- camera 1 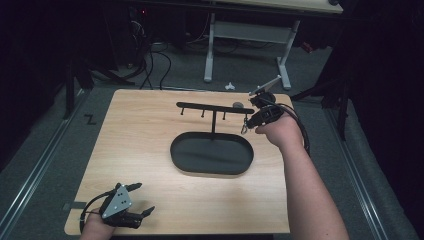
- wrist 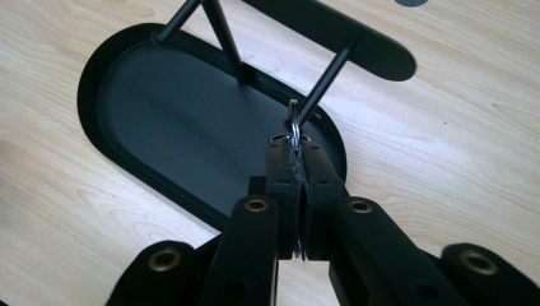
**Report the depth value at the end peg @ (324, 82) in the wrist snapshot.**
~0.108 metres

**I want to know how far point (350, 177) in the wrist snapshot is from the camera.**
~0.286 metres

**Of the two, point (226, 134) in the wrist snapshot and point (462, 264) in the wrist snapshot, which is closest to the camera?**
point (462, 264) in the wrist snapshot

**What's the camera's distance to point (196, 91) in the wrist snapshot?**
~0.310 metres

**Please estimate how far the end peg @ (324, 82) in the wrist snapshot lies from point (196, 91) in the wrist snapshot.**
~0.230 metres

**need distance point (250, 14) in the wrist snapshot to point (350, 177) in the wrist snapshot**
~0.216 metres

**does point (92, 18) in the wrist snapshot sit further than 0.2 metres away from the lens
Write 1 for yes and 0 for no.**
1

